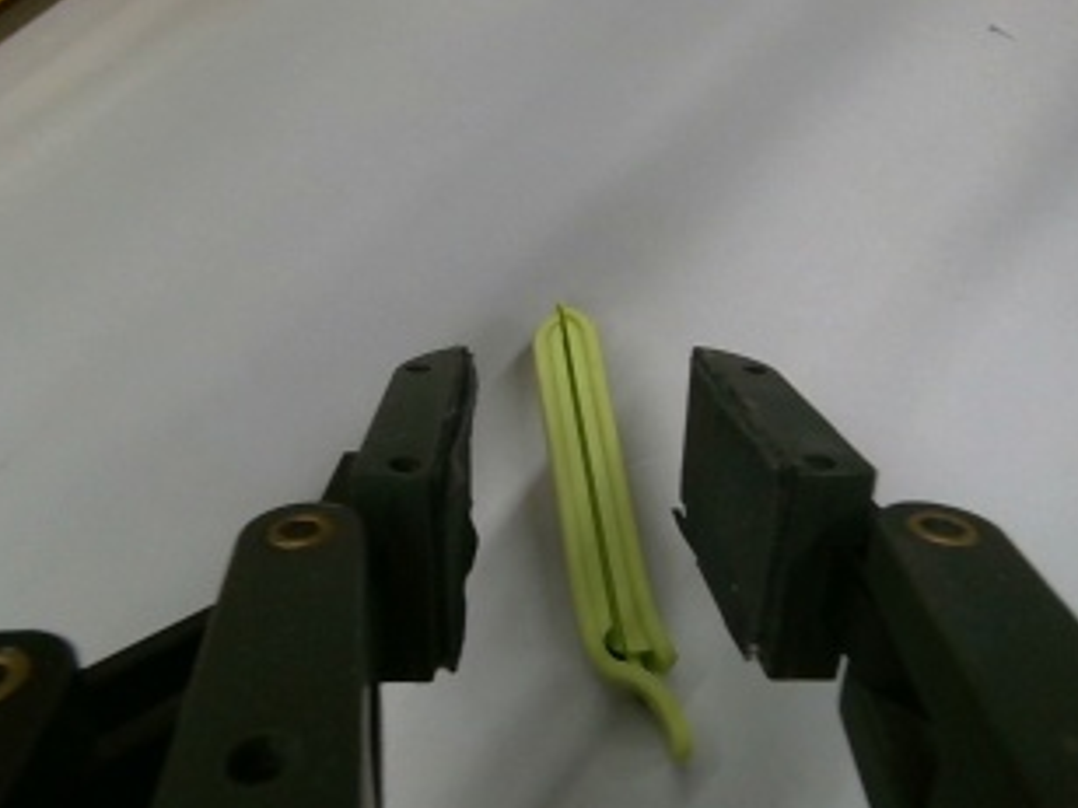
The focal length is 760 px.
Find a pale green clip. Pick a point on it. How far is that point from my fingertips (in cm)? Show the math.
Where the fingertips would meet: at (600, 426), depth ≈ 11.2 cm
Pale green clip: at (631, 652), depth ≈ 10.8 cm
Ahead = object depth - fingertip depth = 10.8 - 11.2 = -0.4 cm
Right of the fingertips ≈ 0.4 cm
Down from the fingertips ≈ 3.2 cm
Straight-line distance = √(ahead² + right² + down²) = √((-0.4)² + 0.4² + 3.2²) = 3.2 cm
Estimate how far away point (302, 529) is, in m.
0.072
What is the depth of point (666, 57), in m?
0.153
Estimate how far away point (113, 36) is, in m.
0.165
